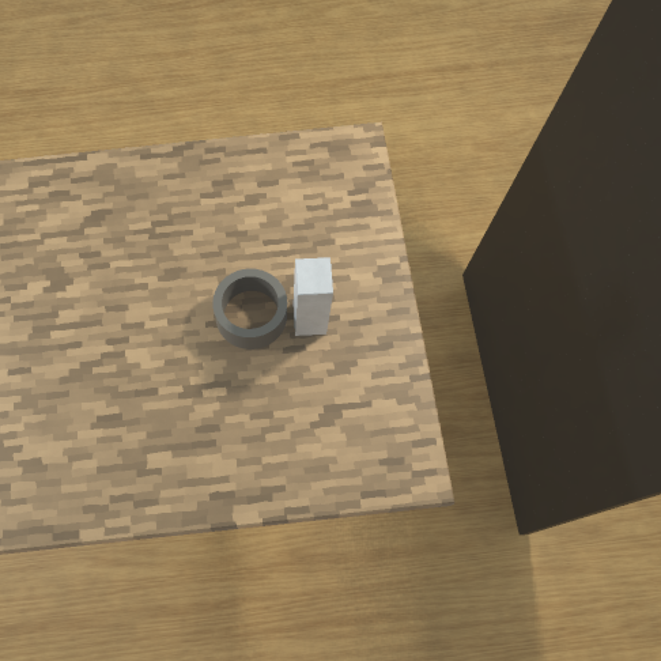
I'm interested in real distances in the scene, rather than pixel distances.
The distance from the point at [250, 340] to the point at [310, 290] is 5.3 inches.
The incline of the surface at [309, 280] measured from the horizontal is 0°.
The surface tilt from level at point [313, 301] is 89°.
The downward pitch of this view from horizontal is 69°.
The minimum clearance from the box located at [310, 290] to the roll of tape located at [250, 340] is 0.4 inches.
